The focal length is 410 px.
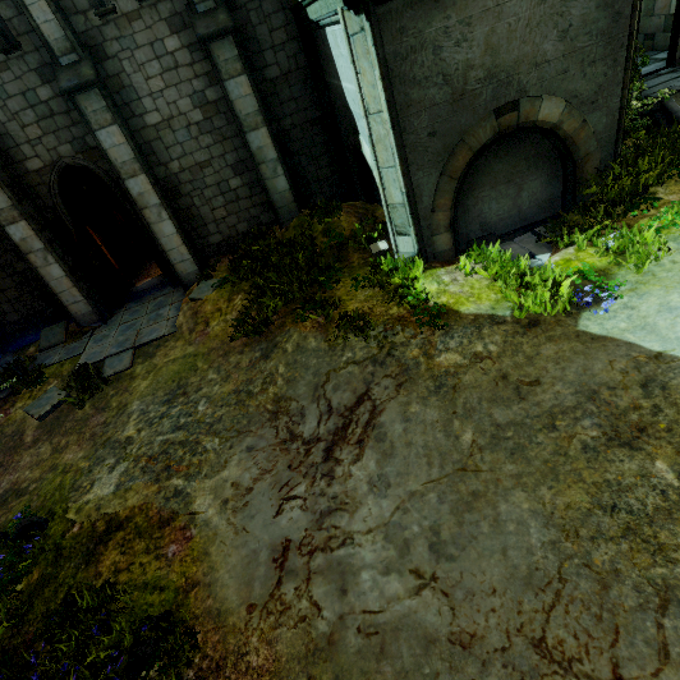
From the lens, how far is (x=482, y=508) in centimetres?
470

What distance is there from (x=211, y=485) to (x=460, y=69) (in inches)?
303

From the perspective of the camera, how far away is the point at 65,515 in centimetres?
664

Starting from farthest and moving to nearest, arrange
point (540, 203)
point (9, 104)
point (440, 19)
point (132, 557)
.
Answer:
point (9, 104) → point (540, 203) → point (440, 19) → point (132, 557)

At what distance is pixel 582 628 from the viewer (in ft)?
11.9

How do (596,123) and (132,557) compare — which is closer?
(132,557)

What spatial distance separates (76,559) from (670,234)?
35.1 feet

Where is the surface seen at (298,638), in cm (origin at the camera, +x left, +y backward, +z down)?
(43, -426, 314)

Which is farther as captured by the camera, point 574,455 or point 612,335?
point 612,335

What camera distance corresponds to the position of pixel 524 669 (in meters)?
3.53

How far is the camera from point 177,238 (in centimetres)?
1121

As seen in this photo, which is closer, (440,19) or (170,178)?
(440,19)

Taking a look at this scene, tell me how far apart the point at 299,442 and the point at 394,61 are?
20.1ft

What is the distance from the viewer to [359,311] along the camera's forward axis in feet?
25.8

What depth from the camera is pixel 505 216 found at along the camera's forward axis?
8727 mm

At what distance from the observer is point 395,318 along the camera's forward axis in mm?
7321

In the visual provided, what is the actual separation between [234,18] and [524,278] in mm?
8997

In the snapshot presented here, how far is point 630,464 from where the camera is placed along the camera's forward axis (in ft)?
14.9

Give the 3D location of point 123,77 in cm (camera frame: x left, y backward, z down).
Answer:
(515, -994, -624)

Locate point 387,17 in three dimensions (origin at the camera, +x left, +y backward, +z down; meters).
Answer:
(-0.72, -6.14, -4.78)

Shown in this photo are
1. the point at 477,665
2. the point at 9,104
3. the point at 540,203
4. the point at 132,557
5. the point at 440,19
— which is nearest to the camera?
the point at 477,665

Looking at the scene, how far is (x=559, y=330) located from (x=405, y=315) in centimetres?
246

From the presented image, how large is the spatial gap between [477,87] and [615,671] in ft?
25.9
